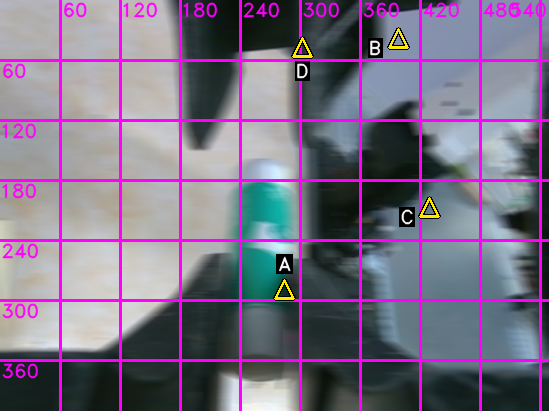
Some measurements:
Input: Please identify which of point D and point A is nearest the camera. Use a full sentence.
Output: Of point D and point A, the lower depth value goes to point A.
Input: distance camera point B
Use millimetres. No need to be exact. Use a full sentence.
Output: Seen from the camera, point B lies at a depth of 763 millimetres.
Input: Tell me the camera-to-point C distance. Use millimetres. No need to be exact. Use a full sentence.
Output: The distance between the lens and point C is 795 millimetres.
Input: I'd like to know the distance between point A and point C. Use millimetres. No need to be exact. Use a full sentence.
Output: A string stretched from point A to point C would measure 710 millimetres.
